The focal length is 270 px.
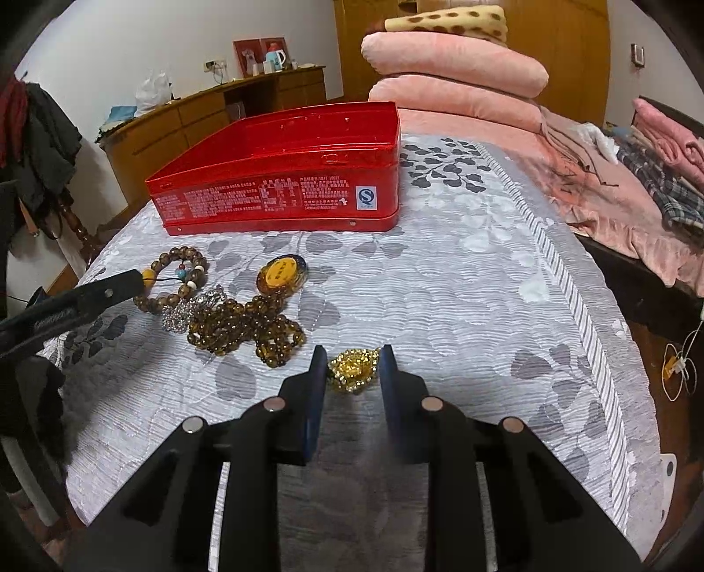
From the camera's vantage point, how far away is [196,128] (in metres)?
1.260

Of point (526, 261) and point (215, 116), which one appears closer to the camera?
point (526, 261)

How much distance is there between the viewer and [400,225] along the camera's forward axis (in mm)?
210

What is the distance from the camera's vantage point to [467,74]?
608mm

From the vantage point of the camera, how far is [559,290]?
5.94 inches

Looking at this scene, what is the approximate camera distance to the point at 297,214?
20.6 cm

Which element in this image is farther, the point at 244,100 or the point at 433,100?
the point at 244,100

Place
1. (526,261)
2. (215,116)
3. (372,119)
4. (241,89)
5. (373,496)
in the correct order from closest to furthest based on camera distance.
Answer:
(373,496) → (526,261) → (372,119) → (215,116) → (241,89)

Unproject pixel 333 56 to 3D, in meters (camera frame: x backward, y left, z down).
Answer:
(-2.721, 0.281, -3.239)

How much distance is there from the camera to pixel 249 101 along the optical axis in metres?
1.710

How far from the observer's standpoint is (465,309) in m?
0.150

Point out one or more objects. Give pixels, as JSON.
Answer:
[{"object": "bracelet", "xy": [176, 282]}, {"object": "amber bead necklace", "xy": [247, 326]}, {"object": "silver chain", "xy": [189, 308]}]

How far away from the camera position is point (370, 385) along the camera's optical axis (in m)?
0.122

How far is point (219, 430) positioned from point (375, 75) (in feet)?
13.401

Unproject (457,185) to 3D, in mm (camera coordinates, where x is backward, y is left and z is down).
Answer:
(-257, -110, -110)

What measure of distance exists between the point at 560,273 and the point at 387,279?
0.136 metres

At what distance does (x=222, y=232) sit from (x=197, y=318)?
0.107 m

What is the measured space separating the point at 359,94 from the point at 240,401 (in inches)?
164.15
